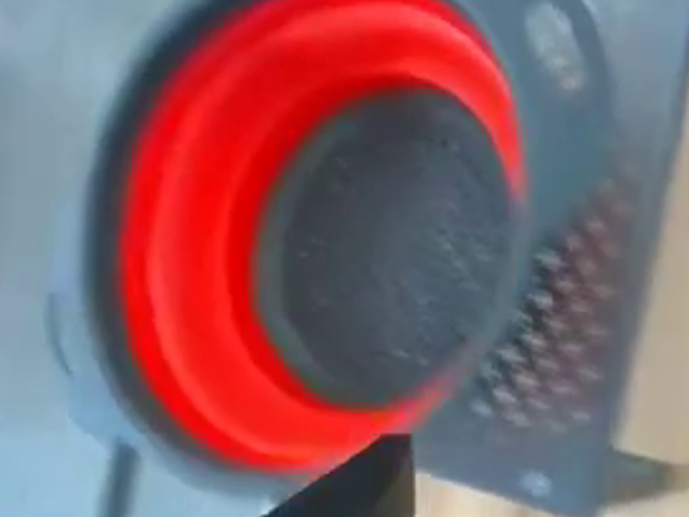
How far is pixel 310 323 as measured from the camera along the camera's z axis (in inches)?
14.70

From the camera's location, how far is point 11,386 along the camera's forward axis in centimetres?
214.0

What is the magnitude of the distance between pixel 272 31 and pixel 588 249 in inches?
5.90

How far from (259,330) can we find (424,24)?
5.88 inches

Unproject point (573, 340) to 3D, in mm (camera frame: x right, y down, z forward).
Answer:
(88, 31, 304)

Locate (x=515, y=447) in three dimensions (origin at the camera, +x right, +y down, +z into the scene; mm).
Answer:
(66, 73, 310)

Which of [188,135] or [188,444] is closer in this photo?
[188,444]

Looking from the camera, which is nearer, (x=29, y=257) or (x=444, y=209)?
(x=444, y=209)

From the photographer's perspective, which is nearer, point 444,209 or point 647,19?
point 647,19

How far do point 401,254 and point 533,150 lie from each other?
0.121 meters

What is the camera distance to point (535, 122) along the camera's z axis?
242mm

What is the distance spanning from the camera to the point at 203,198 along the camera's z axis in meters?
0.366

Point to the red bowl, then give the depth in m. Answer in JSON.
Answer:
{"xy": [325, 247], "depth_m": 0.374}

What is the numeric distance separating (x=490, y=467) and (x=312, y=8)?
0.621 feet

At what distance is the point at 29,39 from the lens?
90.79 inches

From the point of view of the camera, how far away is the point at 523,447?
0.308 metres

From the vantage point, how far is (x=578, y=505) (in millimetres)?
292

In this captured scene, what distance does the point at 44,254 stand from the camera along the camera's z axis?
2141 mm
